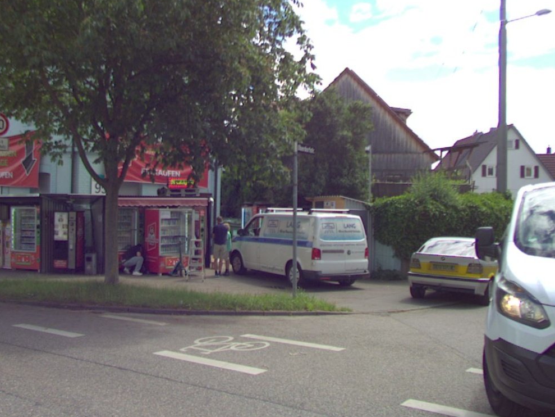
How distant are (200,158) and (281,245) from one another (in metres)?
3.81

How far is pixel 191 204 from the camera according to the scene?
58.4 ft

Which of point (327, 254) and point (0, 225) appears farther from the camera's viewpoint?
point (0, 225)

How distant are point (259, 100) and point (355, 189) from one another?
7124 mm

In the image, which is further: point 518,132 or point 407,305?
point 518,132

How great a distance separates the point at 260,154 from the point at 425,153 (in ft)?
59.9

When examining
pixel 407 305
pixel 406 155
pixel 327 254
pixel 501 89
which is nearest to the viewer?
pixel 407 305

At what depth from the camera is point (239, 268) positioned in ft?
55.7

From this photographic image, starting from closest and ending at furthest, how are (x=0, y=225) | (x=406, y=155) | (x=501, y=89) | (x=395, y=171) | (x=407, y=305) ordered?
(x=407, y=305), (x=0, y=225), (x=501, y=89), (x=395, y=171), (x=406, y=155)

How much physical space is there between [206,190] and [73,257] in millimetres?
5803

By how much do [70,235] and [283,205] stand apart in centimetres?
744

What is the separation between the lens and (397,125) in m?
27.8

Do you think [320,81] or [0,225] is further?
[0,225]

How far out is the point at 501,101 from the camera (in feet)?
71.0

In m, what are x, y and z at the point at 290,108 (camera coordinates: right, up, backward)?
(0.26, 2.04, -11.98)

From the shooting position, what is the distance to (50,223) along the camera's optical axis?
1644cm

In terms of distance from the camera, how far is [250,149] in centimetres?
1108

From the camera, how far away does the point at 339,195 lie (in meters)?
19.6

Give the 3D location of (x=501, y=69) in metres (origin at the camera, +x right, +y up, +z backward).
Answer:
(8.03, 4.90, -21.70)

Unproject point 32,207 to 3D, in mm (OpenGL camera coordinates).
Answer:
(-7908, 25, -17231)

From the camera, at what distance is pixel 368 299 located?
13.0 metres

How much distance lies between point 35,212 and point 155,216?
4051 millimetres

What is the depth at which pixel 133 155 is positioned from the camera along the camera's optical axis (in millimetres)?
11523
